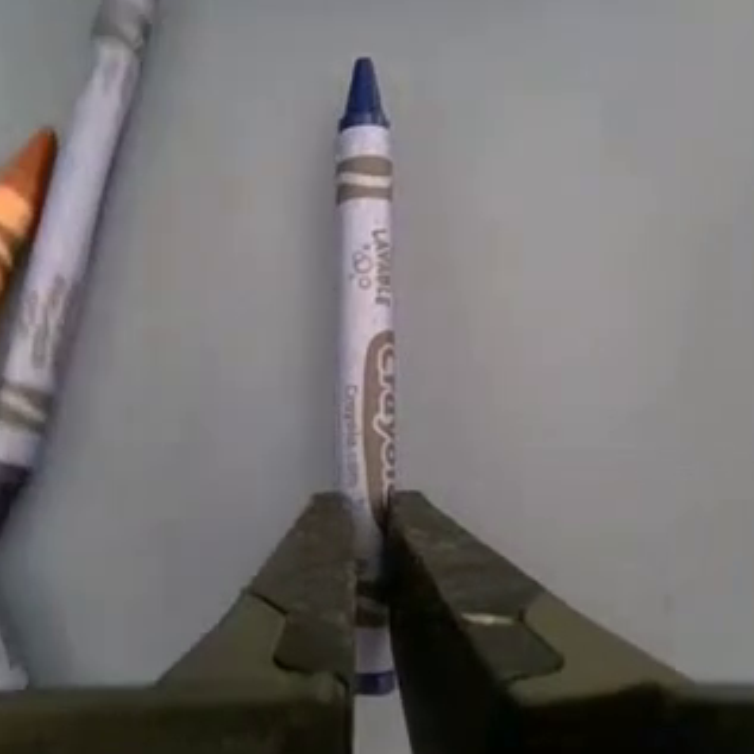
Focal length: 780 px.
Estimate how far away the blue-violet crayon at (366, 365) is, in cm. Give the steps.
Real span ≈ 9.4 cm
Edge pixels: (362, 58), (371, 695)
Apparent span = √((371 − 362)² + (695 − 58)²) = 637 px
Distance = focal length × real span / apparent span = 780 × 9.4 / 637 = 11.5 cm
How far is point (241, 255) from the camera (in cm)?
12.7
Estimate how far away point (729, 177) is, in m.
0.141
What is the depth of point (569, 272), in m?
0.136
